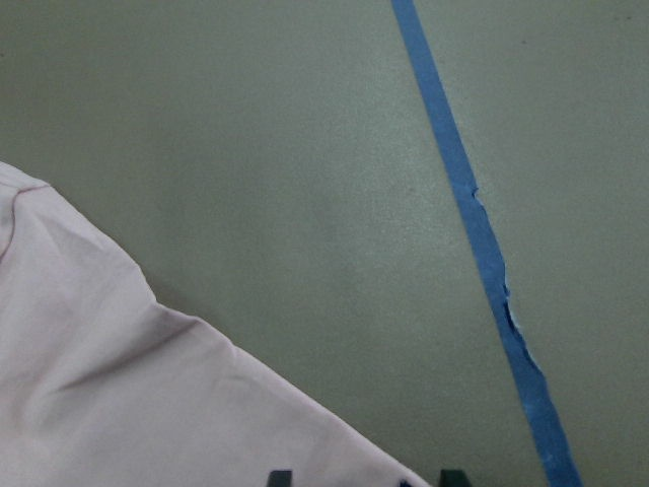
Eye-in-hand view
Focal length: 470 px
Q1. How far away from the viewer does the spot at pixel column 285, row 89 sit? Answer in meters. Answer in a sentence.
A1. Its depth is about 0.222 m.

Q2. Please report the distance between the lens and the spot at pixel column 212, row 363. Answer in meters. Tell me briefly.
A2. Roughly 0.176 m.

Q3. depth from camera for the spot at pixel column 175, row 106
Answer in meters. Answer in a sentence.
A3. The camera is 0.228 m from the spot at pixel column 175, row 106.

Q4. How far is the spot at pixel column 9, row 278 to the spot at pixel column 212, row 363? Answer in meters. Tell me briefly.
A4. Straight line: 0.101 m.

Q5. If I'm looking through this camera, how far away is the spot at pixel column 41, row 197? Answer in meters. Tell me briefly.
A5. Around 0.212 m.

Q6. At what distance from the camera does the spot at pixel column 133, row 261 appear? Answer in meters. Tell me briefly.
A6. Somewhere near 0.198 m.

